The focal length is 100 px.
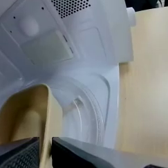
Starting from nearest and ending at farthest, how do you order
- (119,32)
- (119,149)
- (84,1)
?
(84,1) → (119,149) → (119,32)

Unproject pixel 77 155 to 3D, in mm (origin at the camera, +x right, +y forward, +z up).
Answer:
(-1, 69, -52)

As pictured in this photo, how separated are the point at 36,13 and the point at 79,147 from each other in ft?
0.61

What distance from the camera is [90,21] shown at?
0.486 ft

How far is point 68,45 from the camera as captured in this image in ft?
0.59

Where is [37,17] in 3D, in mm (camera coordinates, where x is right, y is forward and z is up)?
(-67, 140, 109)

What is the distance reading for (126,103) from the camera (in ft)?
0.66

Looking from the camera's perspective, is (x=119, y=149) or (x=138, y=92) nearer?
(x=119, y=149)

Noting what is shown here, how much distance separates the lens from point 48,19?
0.14 meters

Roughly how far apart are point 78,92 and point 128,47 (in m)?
0.14

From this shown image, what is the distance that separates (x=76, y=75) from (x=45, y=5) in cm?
13.6

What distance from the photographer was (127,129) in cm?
17.4

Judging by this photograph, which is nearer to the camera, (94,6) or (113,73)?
(94,6)

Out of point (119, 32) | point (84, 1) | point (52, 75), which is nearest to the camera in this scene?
point (84, 1)

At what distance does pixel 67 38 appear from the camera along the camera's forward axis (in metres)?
0.17

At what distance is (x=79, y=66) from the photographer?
213 millimetres

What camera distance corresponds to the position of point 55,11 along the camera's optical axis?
5.33 inches

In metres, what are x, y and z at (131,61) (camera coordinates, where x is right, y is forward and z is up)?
(0.107, 0.240, 0.049)

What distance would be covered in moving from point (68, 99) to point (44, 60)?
0.313 feet

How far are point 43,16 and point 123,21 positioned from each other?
133 mm

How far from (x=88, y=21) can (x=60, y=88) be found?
0.13m

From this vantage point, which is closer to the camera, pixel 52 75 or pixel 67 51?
pixel 67 51

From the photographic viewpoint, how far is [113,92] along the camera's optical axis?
0.564ft
